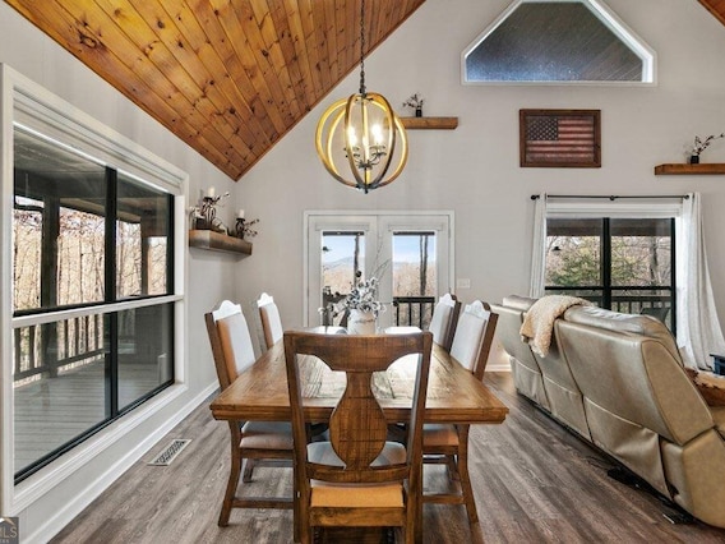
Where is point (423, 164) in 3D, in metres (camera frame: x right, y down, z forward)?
(0.74, -1.32, 5.17)

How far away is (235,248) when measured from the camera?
4360 millimetres

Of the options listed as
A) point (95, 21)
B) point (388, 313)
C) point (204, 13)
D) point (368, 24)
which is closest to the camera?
point (95, 21)

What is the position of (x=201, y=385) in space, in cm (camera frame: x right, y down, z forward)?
(-153, 107, 392)

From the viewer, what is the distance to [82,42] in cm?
206

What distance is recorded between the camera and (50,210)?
81.6 inches

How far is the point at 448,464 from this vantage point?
246 cm

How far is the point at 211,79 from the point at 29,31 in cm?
139

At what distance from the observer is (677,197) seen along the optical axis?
207 inches

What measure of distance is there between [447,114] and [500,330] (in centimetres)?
279

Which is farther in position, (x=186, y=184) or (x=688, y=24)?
(x=688, y=24)

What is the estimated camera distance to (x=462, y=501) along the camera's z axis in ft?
6.43

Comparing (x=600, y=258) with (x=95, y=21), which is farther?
(x=600, y=258)

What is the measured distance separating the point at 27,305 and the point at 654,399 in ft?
9.56

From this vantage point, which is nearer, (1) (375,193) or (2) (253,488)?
(2) (253,488)

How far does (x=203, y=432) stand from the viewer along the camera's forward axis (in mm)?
3132

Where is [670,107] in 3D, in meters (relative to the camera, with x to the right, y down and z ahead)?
(3.78, -2.02, 5.31)

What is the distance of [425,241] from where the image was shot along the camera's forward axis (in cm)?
522

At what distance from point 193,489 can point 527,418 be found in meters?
2.60

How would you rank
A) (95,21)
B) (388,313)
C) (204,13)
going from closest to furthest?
(95,21) < (204,13) < (388,313)

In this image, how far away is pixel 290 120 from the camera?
4.89m

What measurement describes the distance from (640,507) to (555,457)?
0.60m

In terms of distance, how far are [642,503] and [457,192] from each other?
3683 millimetres
